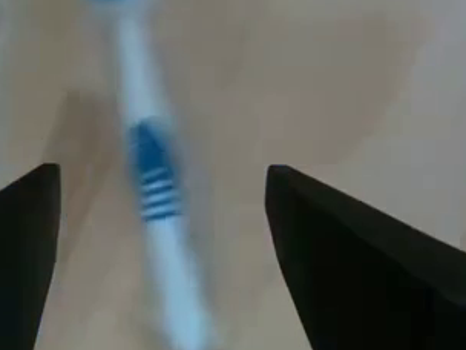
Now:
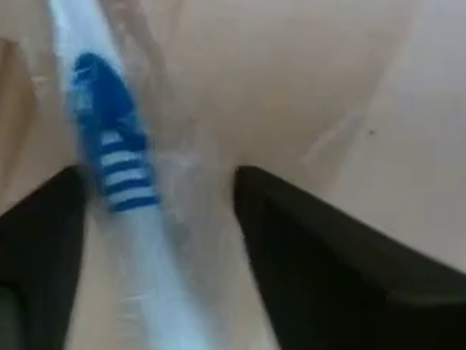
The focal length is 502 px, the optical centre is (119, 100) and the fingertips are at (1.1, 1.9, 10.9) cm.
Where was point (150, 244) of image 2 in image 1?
[173, 239]
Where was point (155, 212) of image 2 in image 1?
[177, 220]
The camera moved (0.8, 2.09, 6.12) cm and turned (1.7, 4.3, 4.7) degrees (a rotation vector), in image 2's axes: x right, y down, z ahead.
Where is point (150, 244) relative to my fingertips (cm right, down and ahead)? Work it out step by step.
Same point in image 1: (173, 239)
Lens distortion: small
With the camera's turn undone = (173, 239) rotated by (-1.7, -4.3, -4.7) degrees = (147, 251)
Disparity in y = 251 − 244 = 7 px, too small to triangulate
Estimated depth ≈ 10.8 cm
Right of the camera = (x − centre x) × depth / focal length = (150 − 119) × 10.8 / 502 = 0.7 cm
Down from the camera = (y − centre y) × depth / focal length = (244 − 100) × 10.8 / 502 = 3.1 cm
Offset = (right, down, depth) − fingertips = (0.7, 3.1, 10.8) − (1.1, 1.9, 10.9) = (-0.4, 1.2, -0.1) cm
Between the fingers? maybe
